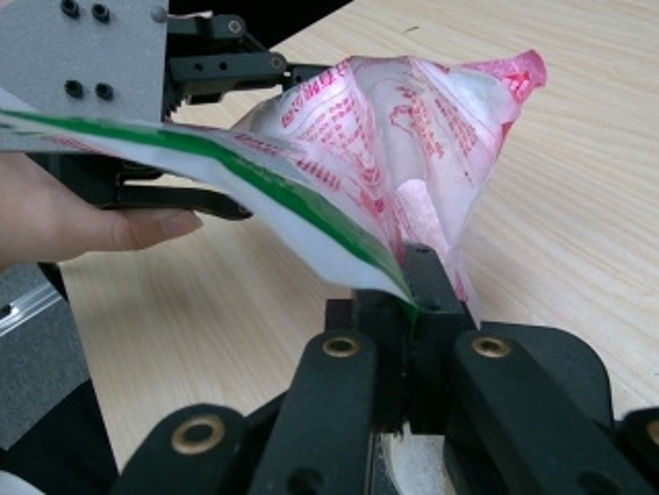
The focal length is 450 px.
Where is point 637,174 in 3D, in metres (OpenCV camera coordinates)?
(0.188, -0.045, 0.262)

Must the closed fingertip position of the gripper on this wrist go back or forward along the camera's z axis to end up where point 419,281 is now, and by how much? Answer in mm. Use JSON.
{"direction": "back", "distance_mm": 22}

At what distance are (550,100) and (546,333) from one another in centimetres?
24.7

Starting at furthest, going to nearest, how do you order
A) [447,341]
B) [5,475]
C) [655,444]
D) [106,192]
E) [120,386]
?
[5,475]
[120,386]
[106,192]
[447,341]
[655,444]

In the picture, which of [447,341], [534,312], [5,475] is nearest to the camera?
[447,341]

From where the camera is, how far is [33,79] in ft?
0.380

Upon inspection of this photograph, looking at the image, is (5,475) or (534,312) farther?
(5,475)

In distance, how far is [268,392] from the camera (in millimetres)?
244

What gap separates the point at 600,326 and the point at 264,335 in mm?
181

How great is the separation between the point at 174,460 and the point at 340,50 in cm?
44.8

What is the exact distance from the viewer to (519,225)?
26.3 cm

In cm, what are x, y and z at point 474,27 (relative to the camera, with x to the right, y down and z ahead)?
(13.4, -20.3, 40.5)

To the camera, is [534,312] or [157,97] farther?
[534,312]

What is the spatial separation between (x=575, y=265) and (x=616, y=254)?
23 millimetres

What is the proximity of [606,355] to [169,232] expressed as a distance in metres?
0.210

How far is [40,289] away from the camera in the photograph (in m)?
1.310

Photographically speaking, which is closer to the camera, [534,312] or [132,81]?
[132,81]

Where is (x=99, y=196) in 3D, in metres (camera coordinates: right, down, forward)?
(-0.089, -0.020, 0.177)

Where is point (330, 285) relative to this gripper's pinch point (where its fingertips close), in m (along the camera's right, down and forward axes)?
(-0.013, 0.017, 0.164)

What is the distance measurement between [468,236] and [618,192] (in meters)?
0.093

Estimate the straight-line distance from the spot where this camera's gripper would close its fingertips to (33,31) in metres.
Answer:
0.107

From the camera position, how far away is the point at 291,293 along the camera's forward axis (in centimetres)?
28.0

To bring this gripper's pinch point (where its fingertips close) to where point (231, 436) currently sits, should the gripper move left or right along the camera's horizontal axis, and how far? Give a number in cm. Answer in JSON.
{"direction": "left", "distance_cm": 2.7}

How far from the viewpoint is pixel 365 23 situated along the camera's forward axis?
0.462 metres

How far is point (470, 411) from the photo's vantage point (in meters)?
0.064

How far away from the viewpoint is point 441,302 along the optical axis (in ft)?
0.265

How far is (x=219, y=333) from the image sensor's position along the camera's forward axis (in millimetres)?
277
